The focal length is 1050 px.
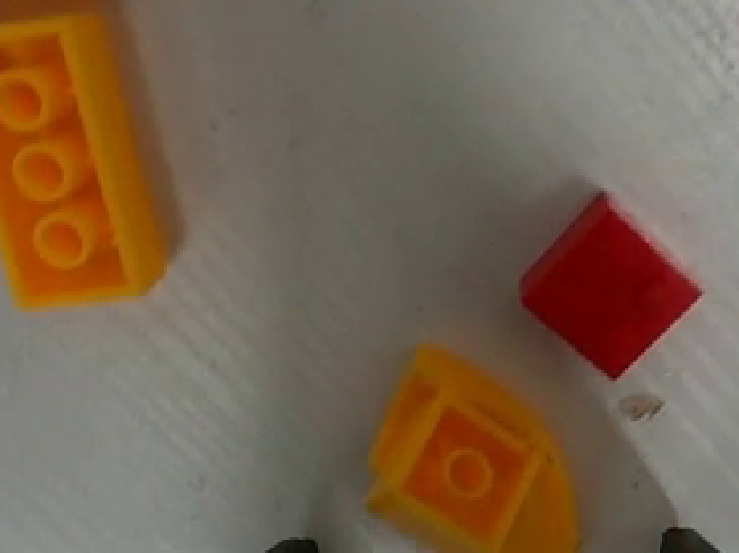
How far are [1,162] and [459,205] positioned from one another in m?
0.053

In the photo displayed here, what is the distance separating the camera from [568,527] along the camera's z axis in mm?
140

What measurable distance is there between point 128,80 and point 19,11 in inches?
0.54

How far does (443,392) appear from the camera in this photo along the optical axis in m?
0.133

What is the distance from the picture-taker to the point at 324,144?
132 millimetres

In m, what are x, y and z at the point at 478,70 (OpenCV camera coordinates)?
(0.013, -0.024, 0.128)

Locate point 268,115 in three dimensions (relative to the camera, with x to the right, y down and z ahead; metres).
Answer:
(-0.012, -0.019, 0.132)

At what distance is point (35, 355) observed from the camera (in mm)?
145

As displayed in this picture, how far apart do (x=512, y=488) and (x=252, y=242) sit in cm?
4.5

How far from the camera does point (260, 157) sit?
0.134 m

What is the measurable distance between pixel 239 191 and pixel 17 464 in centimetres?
5.1

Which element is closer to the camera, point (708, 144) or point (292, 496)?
point (708, 144)

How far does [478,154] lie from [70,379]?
2.45 inches

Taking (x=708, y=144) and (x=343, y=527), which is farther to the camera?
(x=343, y=527)

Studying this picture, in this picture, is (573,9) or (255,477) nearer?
(573,9)

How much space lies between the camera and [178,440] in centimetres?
14.7

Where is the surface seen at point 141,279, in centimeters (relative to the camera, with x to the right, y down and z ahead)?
(-2.6, 0.1, 13.0)

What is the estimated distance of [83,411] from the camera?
0.147m

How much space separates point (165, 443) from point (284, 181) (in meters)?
0.041

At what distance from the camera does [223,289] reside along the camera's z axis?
14.0 centimetres

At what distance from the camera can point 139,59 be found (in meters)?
0.132
